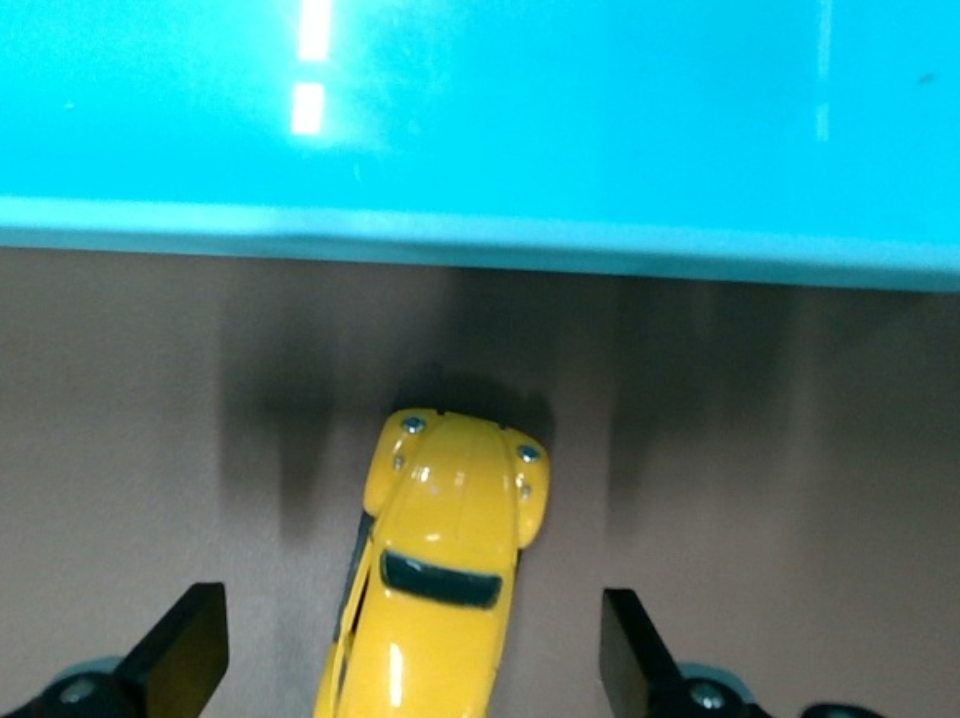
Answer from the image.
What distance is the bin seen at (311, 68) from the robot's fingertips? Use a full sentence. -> Right now, the bin seen at (311, 68) is 15 centimeters from the gripper tips.
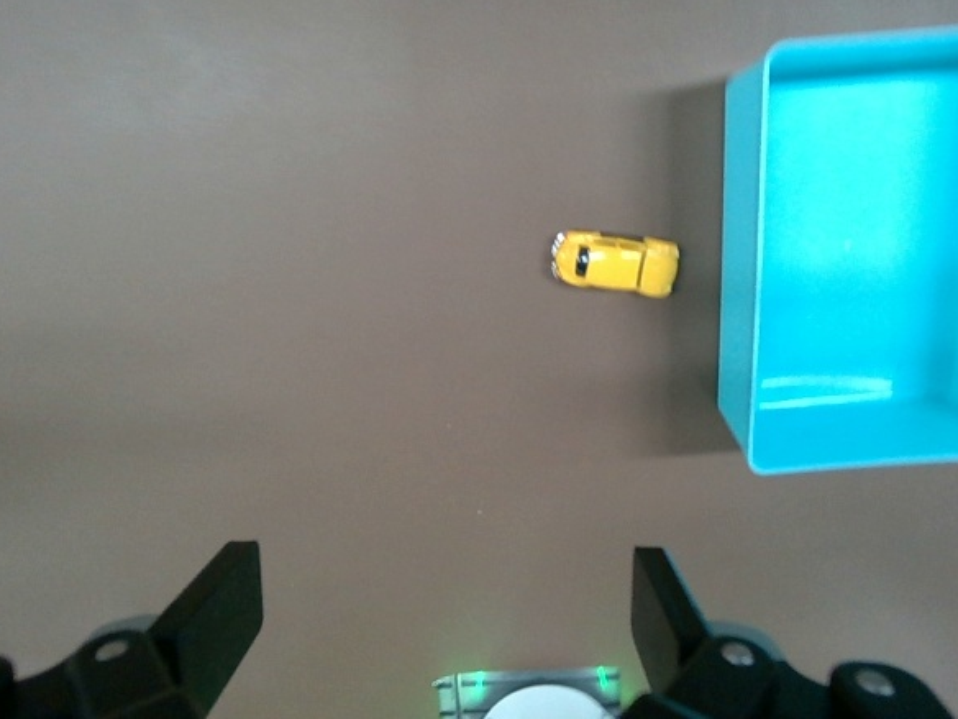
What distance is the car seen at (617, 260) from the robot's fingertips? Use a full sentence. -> Right now, the car seen at (617, 260) is 40 centimeters from the gripper tips.
